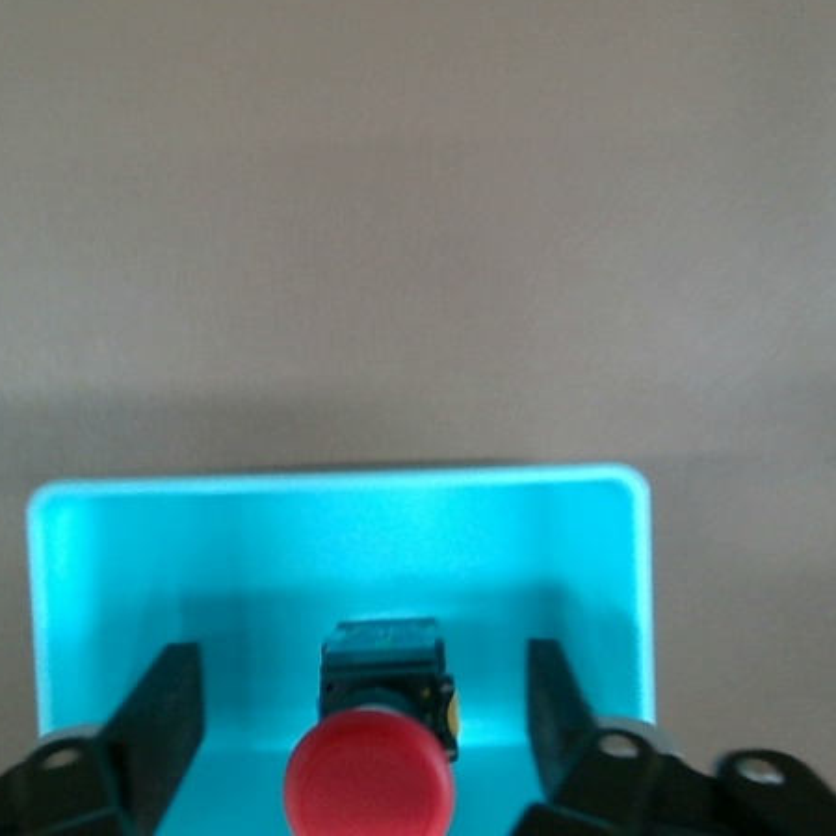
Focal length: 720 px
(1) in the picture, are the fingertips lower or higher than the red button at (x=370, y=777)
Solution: Higher
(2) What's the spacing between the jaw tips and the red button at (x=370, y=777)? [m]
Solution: 0.022 metres
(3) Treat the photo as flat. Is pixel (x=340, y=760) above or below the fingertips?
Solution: Below
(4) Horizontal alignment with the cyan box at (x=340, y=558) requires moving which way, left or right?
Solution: Left
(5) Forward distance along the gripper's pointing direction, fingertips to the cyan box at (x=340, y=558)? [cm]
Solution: 6.9 centimetres
